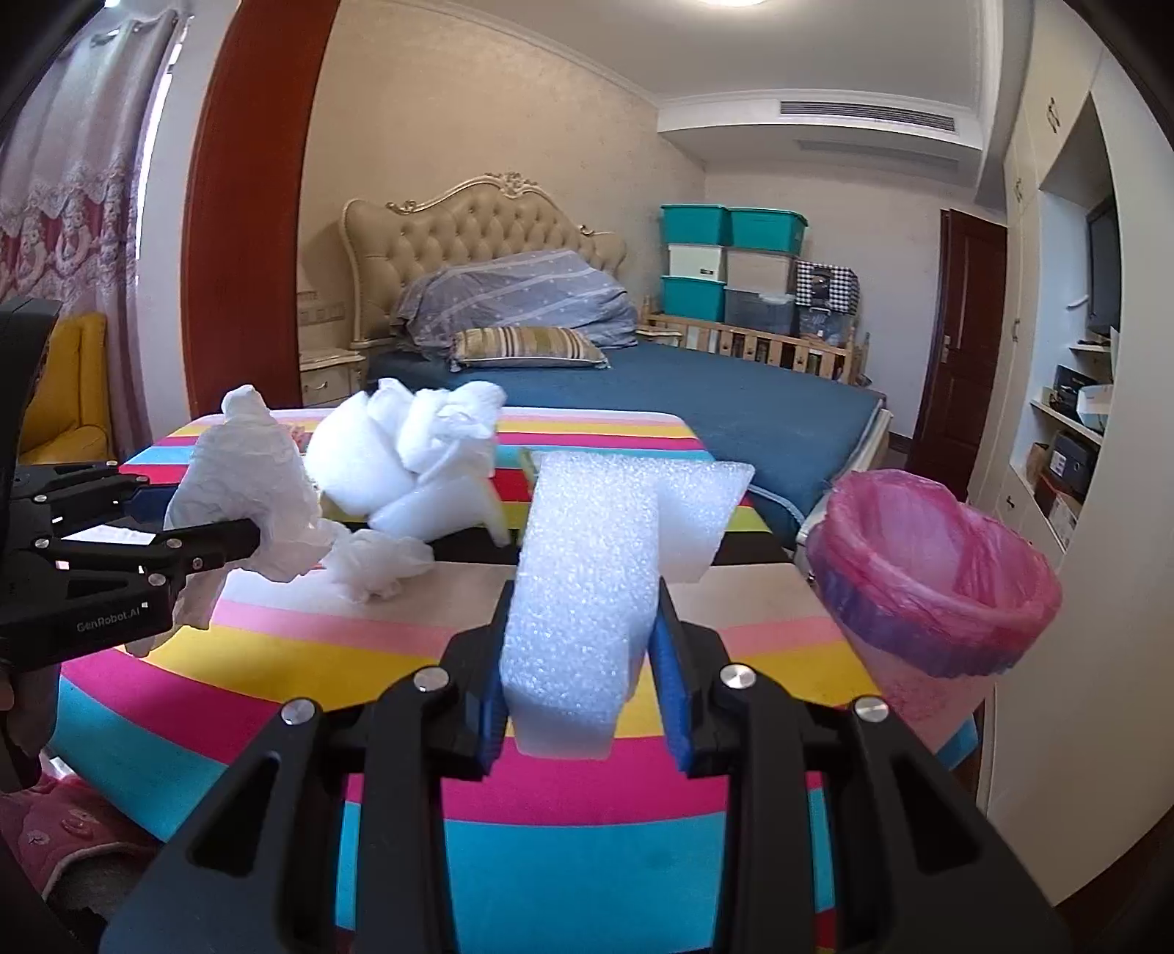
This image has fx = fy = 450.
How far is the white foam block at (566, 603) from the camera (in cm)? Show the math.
Physical size ≈ 3.4 cm
Endpoints: (514, 593), (653, 620)
Size in the image = √((653 - 514)² + (620 - 593)²) = 142 px
Distance from the camera = focal length · physical size / size in the image = 450 · 3.4 / 142 = 10.8 cm
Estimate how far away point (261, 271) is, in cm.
67.8
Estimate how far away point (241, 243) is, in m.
0.619
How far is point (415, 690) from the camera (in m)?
0.072
